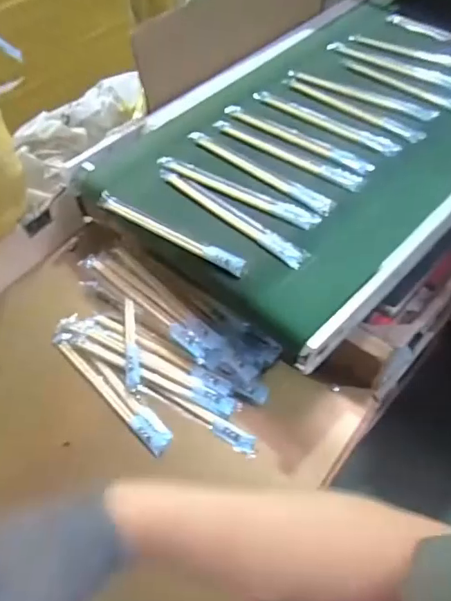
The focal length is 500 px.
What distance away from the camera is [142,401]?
1.901 ft

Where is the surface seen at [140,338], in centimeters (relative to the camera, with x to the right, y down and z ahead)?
(-10.4, 4.7, 60.9)

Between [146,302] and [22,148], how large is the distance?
52.4 centimetres

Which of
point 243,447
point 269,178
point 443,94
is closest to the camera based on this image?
point 243,447

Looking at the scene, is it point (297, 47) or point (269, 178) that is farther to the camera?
point (297, 47)

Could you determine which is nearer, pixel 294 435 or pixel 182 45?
pixel 294 435

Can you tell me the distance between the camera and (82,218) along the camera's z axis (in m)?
0.761

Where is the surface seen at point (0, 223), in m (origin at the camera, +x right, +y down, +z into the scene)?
(-0.291, -0.099, 0.643)

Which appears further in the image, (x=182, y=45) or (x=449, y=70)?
(x=182, y=45)

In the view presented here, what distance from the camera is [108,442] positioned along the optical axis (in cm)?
57.3

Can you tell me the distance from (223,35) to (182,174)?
0.397 m

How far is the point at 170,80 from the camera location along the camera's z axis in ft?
2.962

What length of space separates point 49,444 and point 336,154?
502 mm

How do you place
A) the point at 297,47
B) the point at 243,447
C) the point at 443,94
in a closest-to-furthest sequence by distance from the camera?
the point at 243,447, the point at 443,94, the point at 297,47

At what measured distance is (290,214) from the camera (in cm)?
58.5

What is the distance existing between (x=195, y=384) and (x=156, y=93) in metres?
0.427

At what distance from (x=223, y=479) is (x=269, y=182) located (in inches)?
14.20

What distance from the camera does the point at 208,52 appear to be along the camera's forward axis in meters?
0.896

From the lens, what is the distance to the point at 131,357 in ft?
1.957

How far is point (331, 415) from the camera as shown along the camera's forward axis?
571mm

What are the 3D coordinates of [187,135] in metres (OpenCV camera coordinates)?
(-0.053, -0.225, 0.685)

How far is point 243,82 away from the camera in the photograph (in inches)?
29.59

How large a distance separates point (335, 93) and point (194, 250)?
36.7 centimetres
